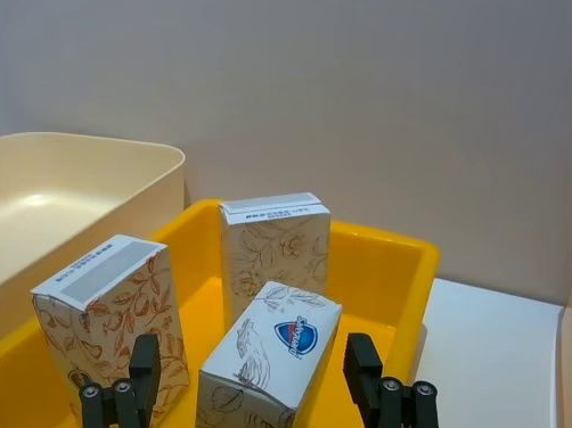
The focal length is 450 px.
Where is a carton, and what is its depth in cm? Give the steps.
Position in the image: (255, 379)
Endpoints: (212, 353), (311, 391)
Size in pixels = sqrt((311 - 212)**2 + (391 - 353)**2) = 106 px
True size ~ 3.6 cm
Depth = focal length * true size / size in pixels = 450 * 3.6 / 106 = 15.3 cm
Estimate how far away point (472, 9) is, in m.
0.286
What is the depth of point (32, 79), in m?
0.502
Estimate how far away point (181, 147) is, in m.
0.448
